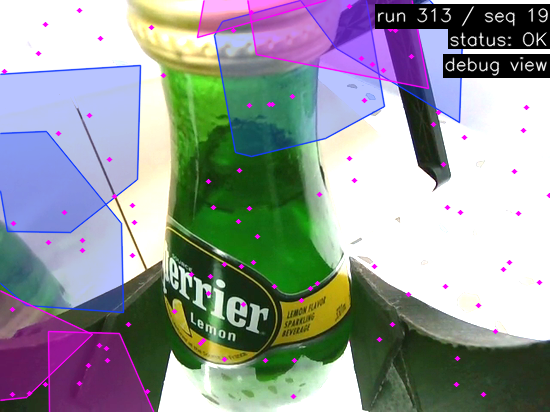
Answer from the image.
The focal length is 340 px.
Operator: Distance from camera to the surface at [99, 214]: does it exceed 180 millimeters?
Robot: yes
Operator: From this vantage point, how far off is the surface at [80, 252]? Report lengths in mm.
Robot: 214
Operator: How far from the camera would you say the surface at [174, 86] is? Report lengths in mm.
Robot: 63
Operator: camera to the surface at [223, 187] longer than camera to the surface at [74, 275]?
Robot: no
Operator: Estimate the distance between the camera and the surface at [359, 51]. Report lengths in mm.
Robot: 432
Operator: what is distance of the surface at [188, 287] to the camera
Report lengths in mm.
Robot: 90
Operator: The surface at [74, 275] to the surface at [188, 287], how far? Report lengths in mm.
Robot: 155
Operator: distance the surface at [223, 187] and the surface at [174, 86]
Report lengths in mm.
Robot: 23
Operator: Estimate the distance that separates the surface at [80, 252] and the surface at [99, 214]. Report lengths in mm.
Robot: 31
